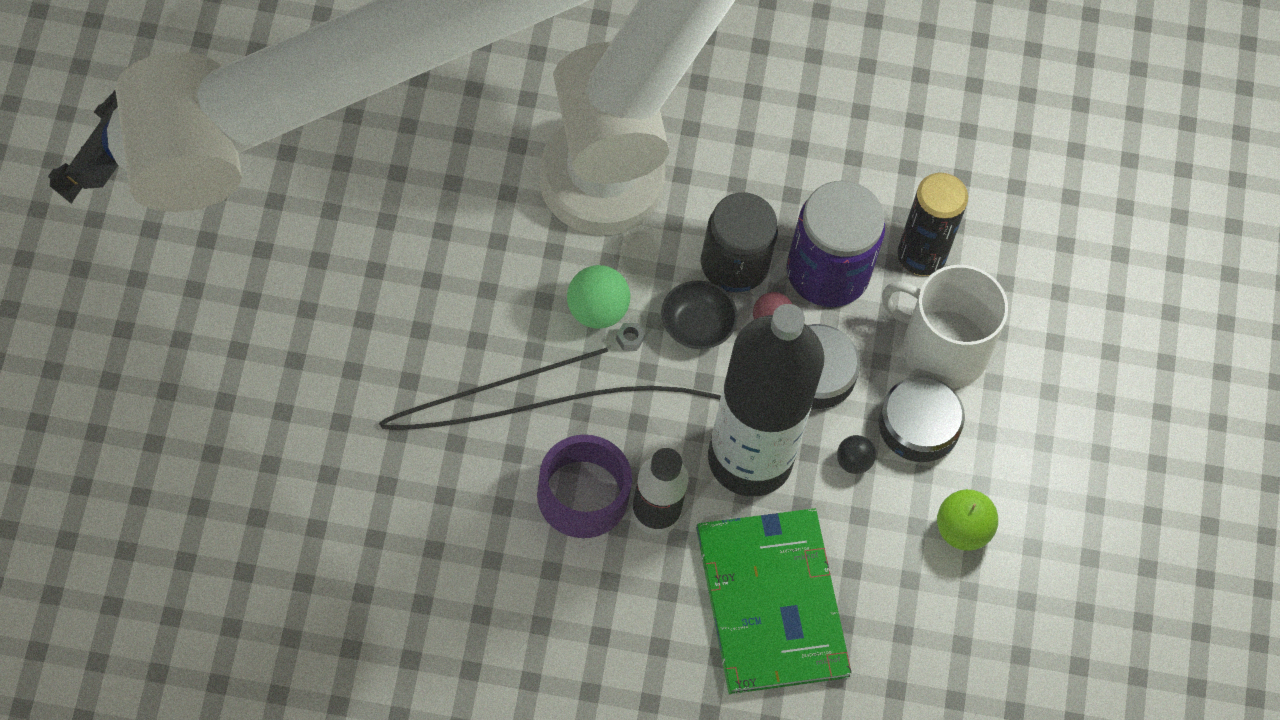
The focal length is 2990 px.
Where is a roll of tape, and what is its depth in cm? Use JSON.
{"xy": [594, 455], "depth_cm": 301.2}
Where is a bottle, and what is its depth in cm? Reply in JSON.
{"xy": [660, 492], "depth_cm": 291.7}
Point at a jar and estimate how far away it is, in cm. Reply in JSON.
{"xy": [836, 244], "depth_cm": 302.3}
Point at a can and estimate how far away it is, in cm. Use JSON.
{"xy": [932, 223], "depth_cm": 305.4}
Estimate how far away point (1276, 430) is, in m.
3.109
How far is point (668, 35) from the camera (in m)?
2.872
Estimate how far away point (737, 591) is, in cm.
296.7
